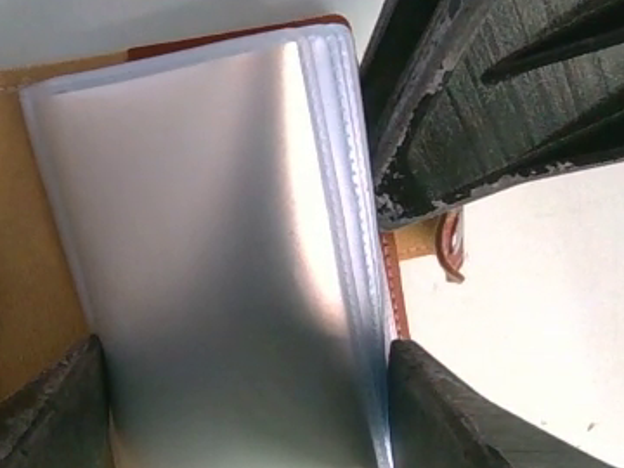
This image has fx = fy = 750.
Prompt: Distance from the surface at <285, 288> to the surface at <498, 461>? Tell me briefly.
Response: Roughly 2.0 in.

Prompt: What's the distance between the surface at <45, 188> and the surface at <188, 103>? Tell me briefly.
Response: About 1.3 in.

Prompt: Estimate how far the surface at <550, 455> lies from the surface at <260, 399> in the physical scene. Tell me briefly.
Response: Straight line: 2.2 in.

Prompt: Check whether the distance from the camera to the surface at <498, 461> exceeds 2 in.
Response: yes

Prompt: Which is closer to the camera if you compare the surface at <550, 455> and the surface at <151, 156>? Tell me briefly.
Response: It looks like the surface at <550, 455> is nearer.

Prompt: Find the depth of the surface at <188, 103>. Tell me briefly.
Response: 4.7 in.

